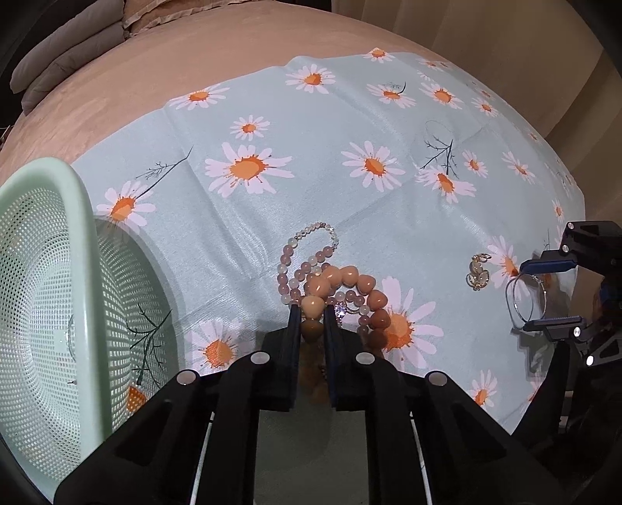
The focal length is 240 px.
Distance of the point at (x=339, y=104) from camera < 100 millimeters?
No
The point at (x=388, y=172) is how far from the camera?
185 millimeters
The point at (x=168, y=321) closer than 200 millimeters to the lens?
Yes
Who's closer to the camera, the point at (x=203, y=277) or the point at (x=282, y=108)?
The point at (x=203, y=277)
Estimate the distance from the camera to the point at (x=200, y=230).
144 millimeters
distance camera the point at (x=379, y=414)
53 millimeters
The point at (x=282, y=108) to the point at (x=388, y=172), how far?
120 millimeters
